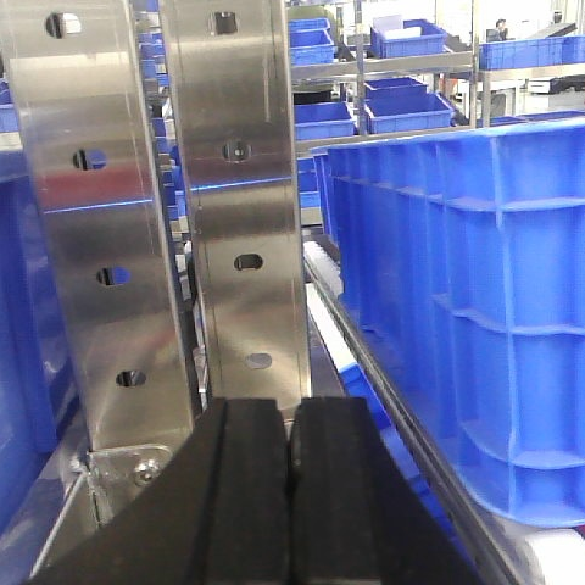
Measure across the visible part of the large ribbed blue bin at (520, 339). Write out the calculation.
Physical size ≈ 15.6 cm
Endpoints: (498, 128), (540, 524)
Size in pixels = sqrt((540 - 498)^2 + (524 - 128)^2) = 398 px
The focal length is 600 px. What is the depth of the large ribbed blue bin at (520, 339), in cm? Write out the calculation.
Distance from the camera = focal length * physical size / size in pixels = 600 * 15.6 / 398 = 23.5 cm
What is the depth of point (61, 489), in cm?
27.9
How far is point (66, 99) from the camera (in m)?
0.231
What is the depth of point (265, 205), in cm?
25.6
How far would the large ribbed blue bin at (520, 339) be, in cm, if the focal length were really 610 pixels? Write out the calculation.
Distance from the camera = focal length * physical size / size in pixels = 610 * 15.6 / 398 = 23.9 cm
